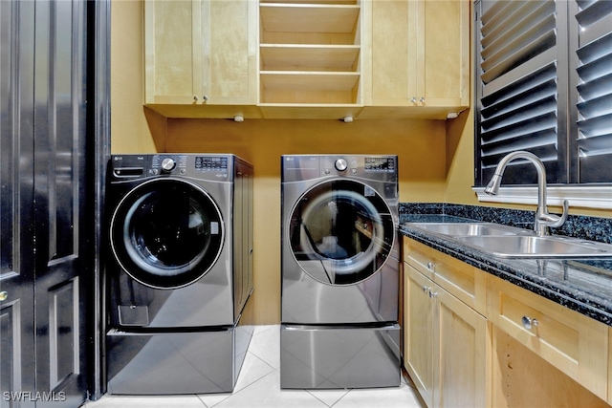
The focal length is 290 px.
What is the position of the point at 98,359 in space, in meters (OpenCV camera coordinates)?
(-1.09, 0.81, 1.50)

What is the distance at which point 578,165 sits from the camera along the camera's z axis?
4.12 ft

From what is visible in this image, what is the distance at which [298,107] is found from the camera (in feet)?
6.34

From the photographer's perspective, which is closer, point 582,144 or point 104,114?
point 582,144

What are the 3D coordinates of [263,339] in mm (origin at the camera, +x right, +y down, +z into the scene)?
(-319, 1017, 2152)

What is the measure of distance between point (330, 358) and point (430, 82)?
1.81 metres

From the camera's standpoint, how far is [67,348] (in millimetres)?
1350

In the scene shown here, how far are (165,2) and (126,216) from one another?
1352mm

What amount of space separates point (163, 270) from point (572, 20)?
88.8 inches

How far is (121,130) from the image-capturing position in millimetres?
1665

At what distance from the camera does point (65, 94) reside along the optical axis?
1326 mm

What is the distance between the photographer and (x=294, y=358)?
62.6 inches

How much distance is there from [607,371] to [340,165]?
1.20 meters

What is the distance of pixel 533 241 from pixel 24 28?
231cm

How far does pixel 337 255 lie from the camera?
5.31 feet

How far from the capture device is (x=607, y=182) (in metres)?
1.13

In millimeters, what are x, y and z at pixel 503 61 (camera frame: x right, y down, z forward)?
(1141, -823, 1661)

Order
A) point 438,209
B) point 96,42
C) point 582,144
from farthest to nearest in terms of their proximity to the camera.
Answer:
1. point 438,209
2. point 96,42
3. point 582,144

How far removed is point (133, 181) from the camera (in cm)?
149

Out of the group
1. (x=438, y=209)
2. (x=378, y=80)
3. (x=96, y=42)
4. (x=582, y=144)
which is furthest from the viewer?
(x=438, y=209)

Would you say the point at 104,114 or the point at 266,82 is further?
the point at 266,82

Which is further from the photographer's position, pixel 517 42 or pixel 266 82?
pixel 266 82

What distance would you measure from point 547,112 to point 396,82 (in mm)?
825
